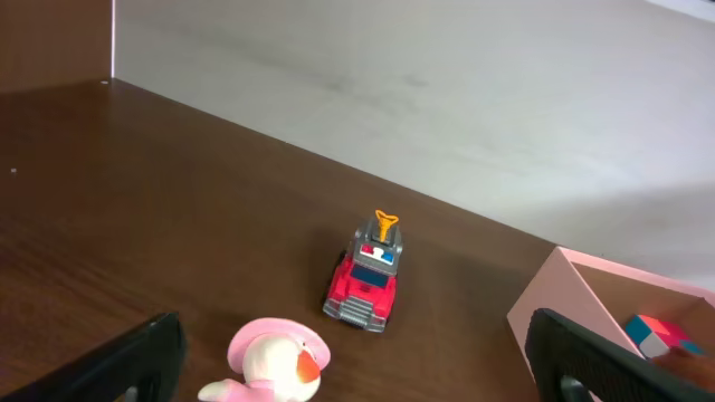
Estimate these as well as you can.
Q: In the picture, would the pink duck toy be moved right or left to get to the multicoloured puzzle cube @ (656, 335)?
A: Right.
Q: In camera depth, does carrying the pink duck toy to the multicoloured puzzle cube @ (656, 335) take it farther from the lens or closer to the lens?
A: Farther.
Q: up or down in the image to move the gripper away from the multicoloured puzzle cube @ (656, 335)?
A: Up.
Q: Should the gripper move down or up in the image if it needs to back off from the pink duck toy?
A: Up.
